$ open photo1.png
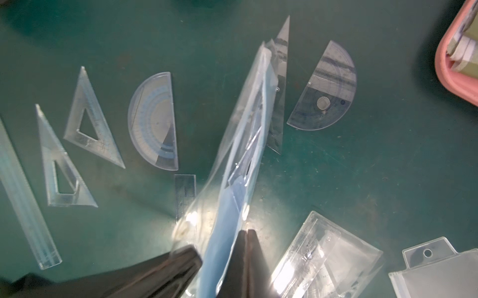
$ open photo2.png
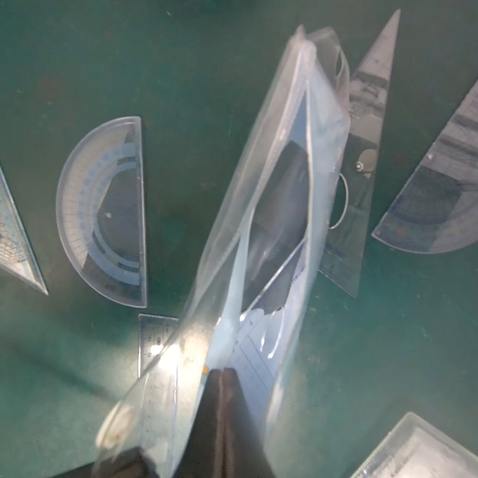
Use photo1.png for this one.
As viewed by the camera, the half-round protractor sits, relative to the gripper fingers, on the right.
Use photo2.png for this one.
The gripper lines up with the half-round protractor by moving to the left.
